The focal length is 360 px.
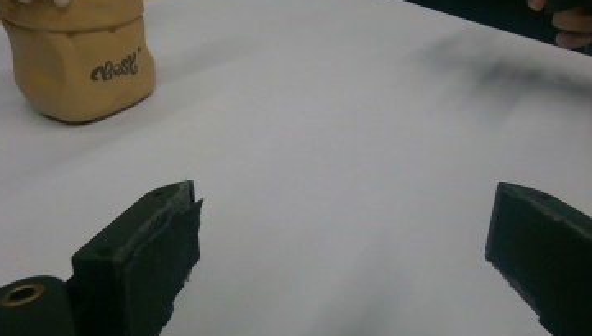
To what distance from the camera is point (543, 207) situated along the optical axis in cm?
7.7

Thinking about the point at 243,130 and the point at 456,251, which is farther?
the point at 243,130

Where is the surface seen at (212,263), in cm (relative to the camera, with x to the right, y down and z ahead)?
(-3.9, 4.5, 16.7)

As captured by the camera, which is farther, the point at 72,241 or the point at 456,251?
the point at 456,251

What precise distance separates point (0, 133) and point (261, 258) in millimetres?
181

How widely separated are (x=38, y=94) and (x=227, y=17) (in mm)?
250

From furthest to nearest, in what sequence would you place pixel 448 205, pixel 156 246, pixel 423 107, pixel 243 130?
pixel 423 107, pixel 243 130, pixel 448 205, pixel 156 246

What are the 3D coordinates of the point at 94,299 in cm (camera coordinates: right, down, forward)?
(-3.5, 2.3, 6.3)

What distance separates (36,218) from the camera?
17.5 centimetres

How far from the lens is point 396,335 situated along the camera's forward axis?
0.491 feet

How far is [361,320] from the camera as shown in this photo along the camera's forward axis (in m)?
0.15

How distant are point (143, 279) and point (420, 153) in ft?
0.74

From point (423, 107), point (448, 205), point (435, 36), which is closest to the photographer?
point (448, 205)

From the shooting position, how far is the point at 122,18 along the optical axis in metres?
0.22

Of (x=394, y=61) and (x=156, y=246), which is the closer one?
(x=156, y=246)

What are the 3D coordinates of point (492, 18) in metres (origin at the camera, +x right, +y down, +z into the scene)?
(0.325, -0.246, 0.575)

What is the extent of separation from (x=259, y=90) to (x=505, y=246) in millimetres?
242

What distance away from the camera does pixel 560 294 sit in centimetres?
7.1

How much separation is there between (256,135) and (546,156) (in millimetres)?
229

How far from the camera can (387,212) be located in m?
0.21

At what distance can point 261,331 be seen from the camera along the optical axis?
0.14 metres

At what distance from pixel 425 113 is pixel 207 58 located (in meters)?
0.20

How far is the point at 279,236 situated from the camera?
0.18 metres
